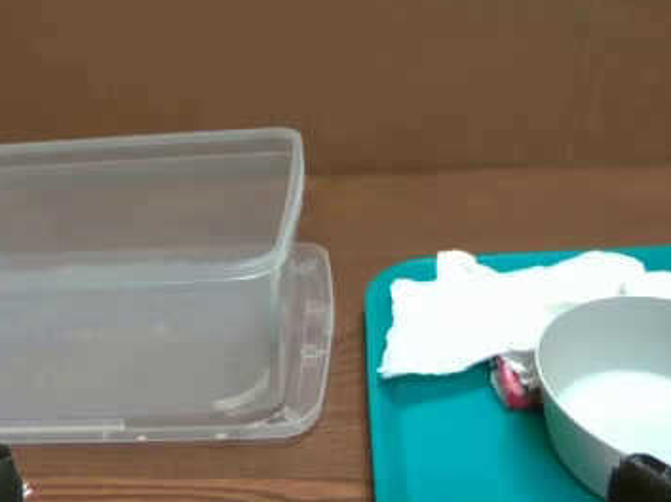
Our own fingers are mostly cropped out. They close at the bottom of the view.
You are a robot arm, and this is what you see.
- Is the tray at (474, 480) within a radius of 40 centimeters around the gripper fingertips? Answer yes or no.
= Yes.
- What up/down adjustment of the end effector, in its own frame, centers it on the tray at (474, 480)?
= Down: 14.7 centimeters.
